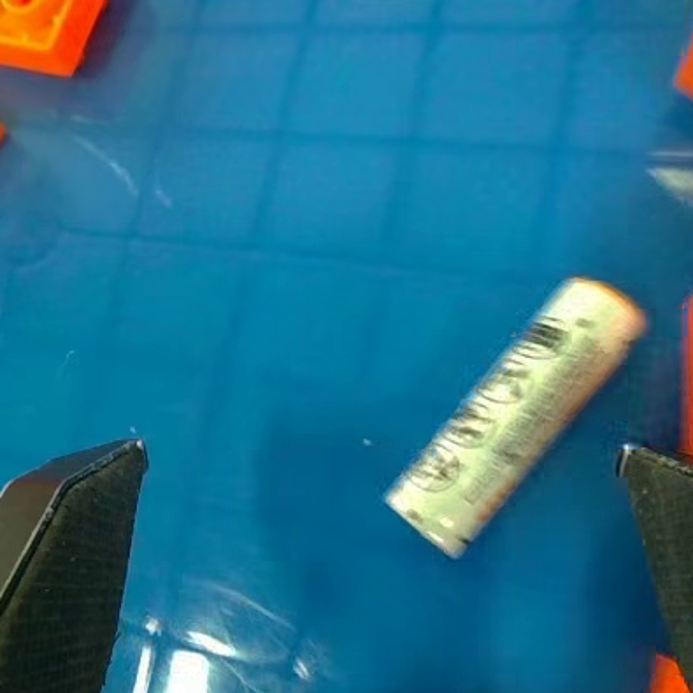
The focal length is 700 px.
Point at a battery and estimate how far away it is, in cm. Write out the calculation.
Pixel: (578, 341)
Edges: (417, 530), (618, 291)
Span in pixels = sqrt((618 - 417)^2 + (530 - 291)^2) = 312 px
Actual span: about 5.1 cm
Distance from the camera = focal length * actual span / span in pixels = 700 * 5.1 / 312 = 11.4 cm
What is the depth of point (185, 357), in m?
0.15
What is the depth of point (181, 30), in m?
0.17
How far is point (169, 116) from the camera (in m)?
0.16
